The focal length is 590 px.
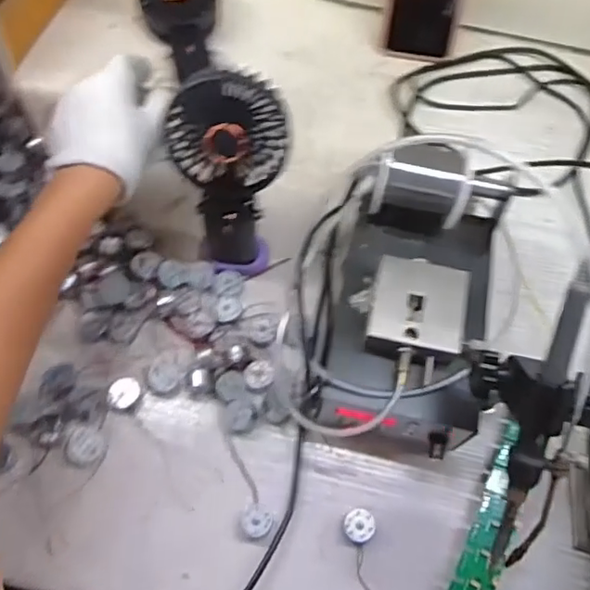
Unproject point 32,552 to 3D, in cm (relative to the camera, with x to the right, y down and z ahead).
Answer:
(-18.1, 17.8, 41.0)

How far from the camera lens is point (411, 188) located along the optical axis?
43.2cm

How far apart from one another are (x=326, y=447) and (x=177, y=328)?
15.6cm

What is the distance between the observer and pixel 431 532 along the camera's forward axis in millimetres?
441

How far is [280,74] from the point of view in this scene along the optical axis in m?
0.628

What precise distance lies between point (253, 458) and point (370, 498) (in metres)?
0.093

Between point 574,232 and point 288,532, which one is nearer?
point 288,532

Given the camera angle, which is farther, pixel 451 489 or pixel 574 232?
pixel 574 232

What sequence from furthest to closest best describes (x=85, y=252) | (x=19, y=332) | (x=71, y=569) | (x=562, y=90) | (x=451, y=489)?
(x=562, y=90) > (x=85, y=252) > (x=451, y=489) > (x=71, y=569) > (x=19, y=332)

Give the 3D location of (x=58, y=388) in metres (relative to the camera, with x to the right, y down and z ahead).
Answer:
(-0.183, 0.072, 0.461)

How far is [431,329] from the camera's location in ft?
1.345

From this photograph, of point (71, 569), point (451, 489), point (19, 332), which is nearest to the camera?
point (19, 332)

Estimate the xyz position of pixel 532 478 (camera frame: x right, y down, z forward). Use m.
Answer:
(0.137, 0.106, 0.343)

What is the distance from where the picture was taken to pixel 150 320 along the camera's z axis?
0.486 meters

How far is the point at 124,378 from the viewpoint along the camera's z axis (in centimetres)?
46.5

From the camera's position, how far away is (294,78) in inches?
24.72

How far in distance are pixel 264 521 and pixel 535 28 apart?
0.568 metres

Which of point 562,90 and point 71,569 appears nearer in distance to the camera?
point 71,569

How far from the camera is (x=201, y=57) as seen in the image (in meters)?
0.598

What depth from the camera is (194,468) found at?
443 mm

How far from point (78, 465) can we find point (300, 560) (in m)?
0.176

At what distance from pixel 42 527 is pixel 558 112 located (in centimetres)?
60.7

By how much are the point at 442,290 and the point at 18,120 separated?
1.320ft
